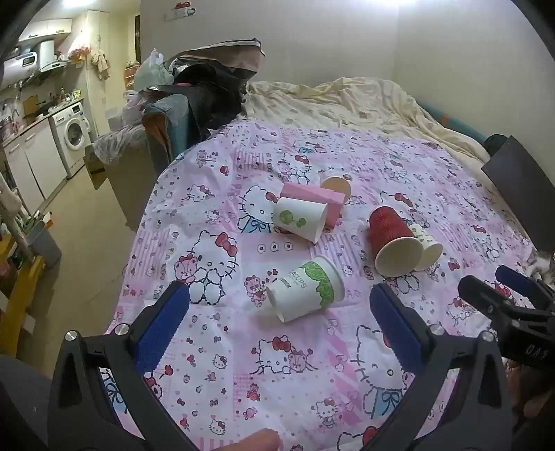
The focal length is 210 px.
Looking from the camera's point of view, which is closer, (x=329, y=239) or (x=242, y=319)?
(x=242, y=319)

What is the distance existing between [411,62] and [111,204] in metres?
2.544

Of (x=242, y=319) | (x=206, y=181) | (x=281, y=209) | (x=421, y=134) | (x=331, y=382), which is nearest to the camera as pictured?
(x=331, y=382)

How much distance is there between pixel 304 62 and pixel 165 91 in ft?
4.018

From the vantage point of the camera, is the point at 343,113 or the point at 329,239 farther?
the point at 343,113

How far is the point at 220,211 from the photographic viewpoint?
0.393m

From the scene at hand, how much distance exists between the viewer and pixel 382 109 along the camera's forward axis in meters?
1.175

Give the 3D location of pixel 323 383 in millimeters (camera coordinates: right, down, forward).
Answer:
(51, 187, 192)

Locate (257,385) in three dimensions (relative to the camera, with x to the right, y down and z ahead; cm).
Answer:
(-2.3, 18.2, 18.6)

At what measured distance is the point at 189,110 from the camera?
52.3 centimetres

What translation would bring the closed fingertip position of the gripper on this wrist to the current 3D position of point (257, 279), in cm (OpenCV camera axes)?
(-3.1, 5.1, 18.0)

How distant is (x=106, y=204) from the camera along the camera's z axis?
3.867ft

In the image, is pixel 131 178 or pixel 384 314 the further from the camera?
pixel 131 178

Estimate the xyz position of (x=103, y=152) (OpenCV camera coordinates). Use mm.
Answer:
(-632, -251, 545)

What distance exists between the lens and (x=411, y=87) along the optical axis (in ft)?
3.911

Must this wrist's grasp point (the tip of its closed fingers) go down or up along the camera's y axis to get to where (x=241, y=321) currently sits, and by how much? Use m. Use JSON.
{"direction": "down", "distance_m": 0.092}

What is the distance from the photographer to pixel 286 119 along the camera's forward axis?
3.123 feet

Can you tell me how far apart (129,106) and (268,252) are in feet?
2.698

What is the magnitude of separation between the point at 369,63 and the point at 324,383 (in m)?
1.996

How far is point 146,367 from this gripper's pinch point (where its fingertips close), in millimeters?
93

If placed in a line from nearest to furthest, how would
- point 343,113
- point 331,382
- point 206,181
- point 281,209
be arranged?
point 331,382 < point 281,209 < point 206,181 < point 343,113

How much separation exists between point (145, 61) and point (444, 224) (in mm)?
1408

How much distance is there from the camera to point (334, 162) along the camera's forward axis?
0.588m

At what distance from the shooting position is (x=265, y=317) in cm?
26.4

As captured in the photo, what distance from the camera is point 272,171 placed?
529mm

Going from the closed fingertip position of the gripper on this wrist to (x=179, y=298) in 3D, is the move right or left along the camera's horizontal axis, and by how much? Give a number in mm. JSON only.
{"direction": "left", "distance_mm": 49}
